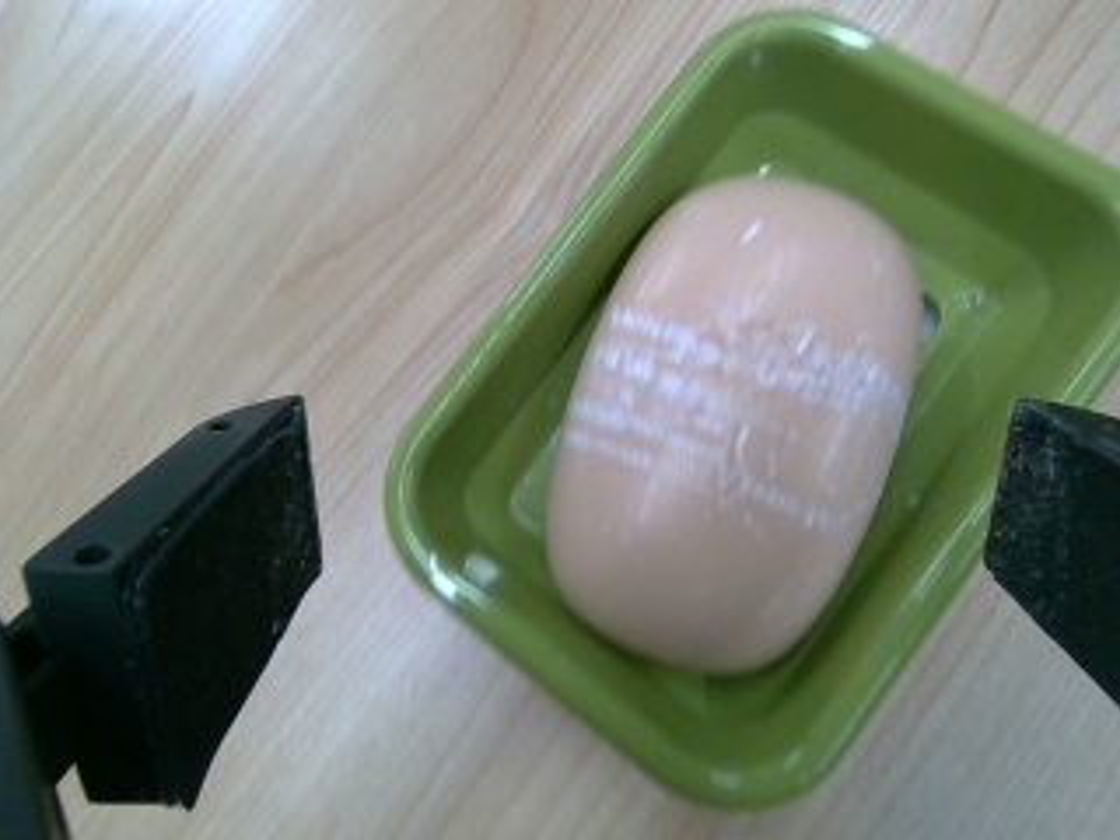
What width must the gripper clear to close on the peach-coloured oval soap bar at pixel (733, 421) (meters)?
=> 0.06 meters
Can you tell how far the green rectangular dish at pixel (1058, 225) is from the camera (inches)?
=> 5 inches
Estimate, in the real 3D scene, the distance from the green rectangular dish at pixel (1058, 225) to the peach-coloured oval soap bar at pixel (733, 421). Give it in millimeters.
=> 71 millimeters
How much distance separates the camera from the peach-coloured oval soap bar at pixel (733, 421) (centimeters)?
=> 13 centimeters
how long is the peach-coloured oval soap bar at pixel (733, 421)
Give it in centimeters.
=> 9 centimeters
